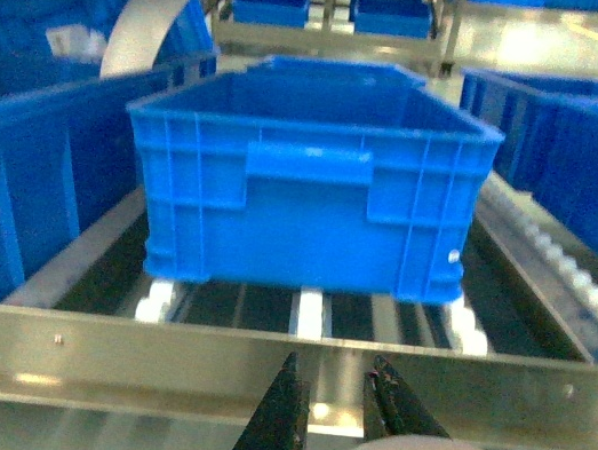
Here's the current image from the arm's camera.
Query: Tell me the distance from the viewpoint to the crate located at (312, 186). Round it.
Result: 39 centimeters
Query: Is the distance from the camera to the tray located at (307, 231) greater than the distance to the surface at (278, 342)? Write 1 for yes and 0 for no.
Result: 1
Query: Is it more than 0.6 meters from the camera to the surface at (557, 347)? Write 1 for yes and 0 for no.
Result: 0
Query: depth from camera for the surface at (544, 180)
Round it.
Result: 75 centimeters
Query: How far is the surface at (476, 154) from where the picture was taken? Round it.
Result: 38 centimeters
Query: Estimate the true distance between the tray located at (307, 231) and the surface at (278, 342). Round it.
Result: 11 centimeters
